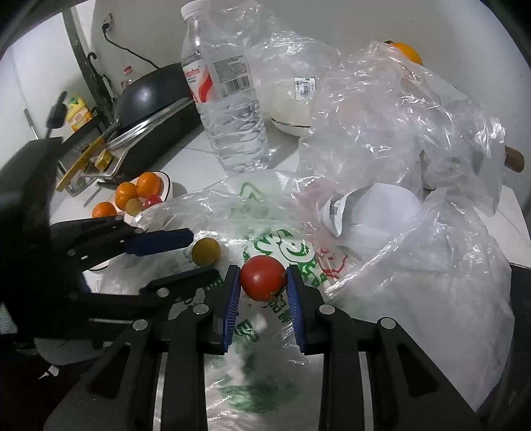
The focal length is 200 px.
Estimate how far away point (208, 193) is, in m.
0.19
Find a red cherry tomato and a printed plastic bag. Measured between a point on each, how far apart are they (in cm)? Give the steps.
Red cherry tomato: at (262, 273), depth ≈ 11.0 cm
Printed plastic bag: at (388, 120), depth ≈ 9.4 cm
Offset in the image plane ≈ 11.5 cm
Depth offset = 11.0 - 9.4 = 1.6 cm
Total distance = sqrt(offset in the image plane^2 + depth offset^2) = sqrt(11.5^2 + 1.6^2) = 11.6 cm
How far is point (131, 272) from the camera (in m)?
0.17
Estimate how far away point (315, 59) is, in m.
0.20
